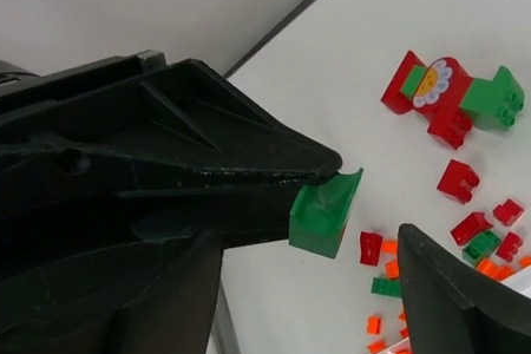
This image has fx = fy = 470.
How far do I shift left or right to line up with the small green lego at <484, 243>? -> It's 143 mm right.
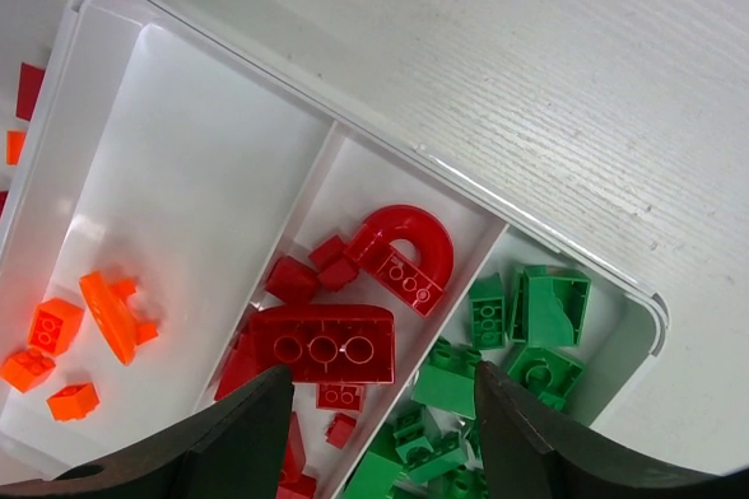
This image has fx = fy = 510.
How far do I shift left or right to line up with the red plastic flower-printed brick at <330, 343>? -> It's 26 mm left.
